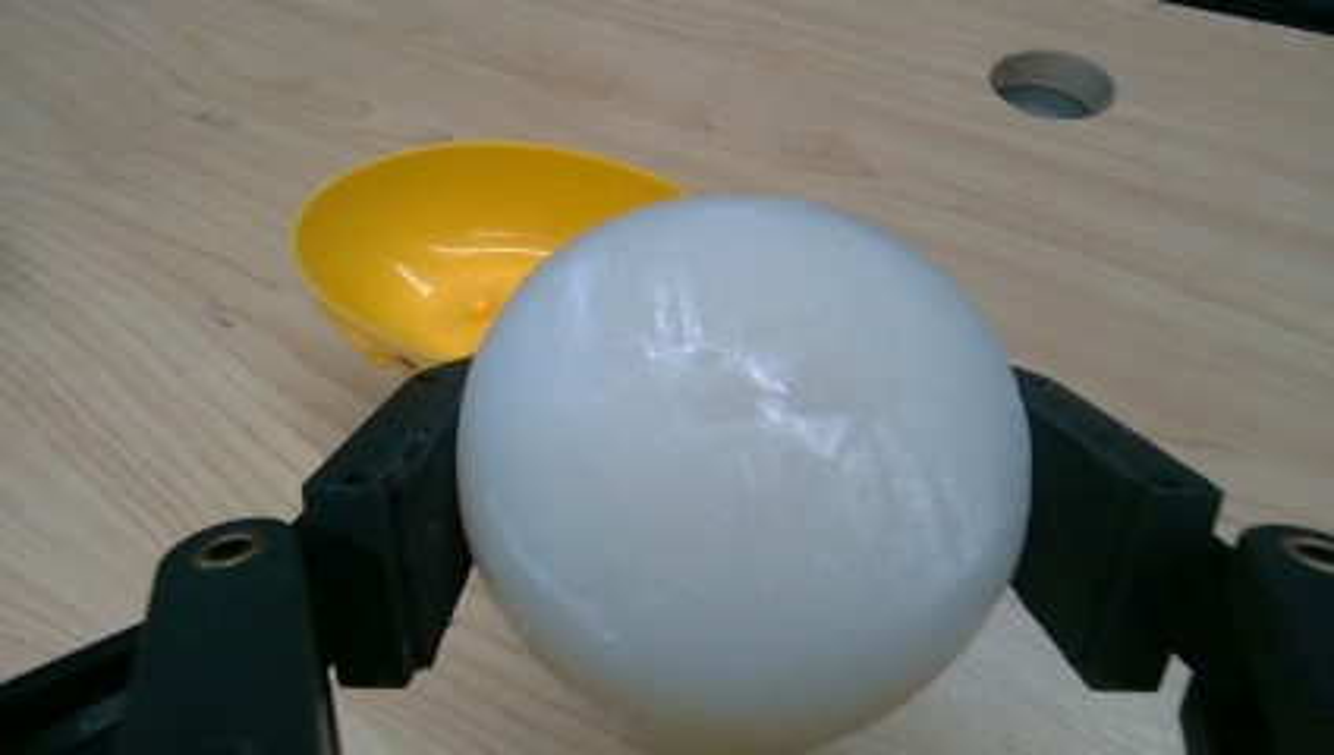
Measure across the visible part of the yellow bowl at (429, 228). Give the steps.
Real span ≈ 8.0 cm
Opposite edges: (330, 320), (559, 148)
Span in pixels = √((559 − 330)² + (320 − 148)²) = 286 px
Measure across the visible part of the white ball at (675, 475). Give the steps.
Real span ≈ 6.3 cm
Opposite edges: (460, 475), (1027, 475)
Span in pixels = 1027 − 460 = 567 px
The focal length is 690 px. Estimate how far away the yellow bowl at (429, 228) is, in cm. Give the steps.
Distance from the camera = focal length × real span ÷ span in pixels = 690 × 8.0 ÷ 286 = 19.3 cm
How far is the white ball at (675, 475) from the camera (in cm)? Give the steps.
Distance from the camera = focal length × real span ÷ span in pixels = 690 × 6.3 ÷ 567 = 7.7 cm
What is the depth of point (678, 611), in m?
0.067
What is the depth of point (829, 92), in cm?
29.4
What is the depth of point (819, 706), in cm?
6.6
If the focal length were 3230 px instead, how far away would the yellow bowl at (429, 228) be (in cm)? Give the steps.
Distance from the camera = focal length × real span ÷ span in pixels = 3230 × 8.0 ÷ 286 = 90.3 cm
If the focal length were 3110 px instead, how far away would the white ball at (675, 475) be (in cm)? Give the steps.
Distance from the camera = focal length × real span ÷ span in pixels = 3110 × 6.3 ÷ 567 = 34.6 cm
